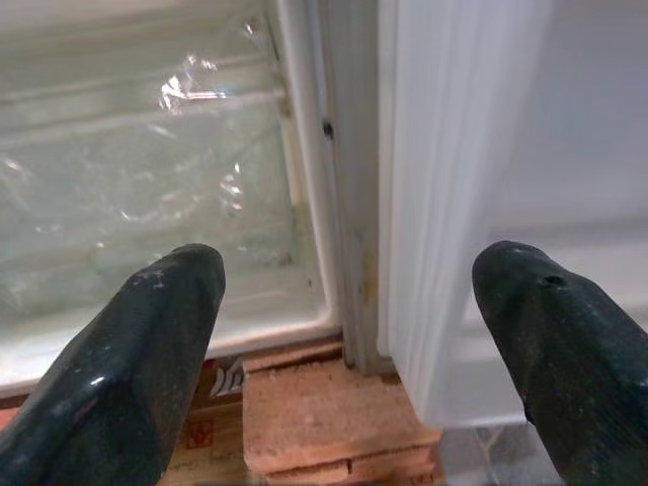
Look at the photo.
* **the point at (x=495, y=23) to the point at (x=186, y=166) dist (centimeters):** 33.1
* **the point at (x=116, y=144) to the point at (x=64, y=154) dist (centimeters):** 4.8
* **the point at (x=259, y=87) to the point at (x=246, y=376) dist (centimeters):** 30.5
